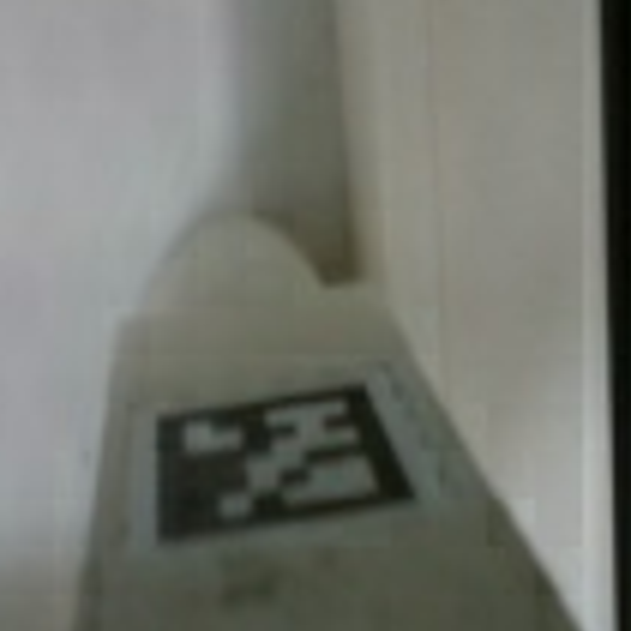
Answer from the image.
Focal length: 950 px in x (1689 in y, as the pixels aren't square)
**Question:** From where this photo was taken, how far away is point x=429, y=51?
**Answer:** around 4.6 inches

**Question:** I want to know how far point x=309, y=267 is from the camera.
**Answer:** around 5.5 inches

**Question:** Estimate the distance from the camera to point x=591, y=513.
**Answer:** around 5.0 inches

**Question:** Of point x=627, y=591 and point x=123, y=3, which is a longer way from the camera?
**Answer:** point x=627, y=591

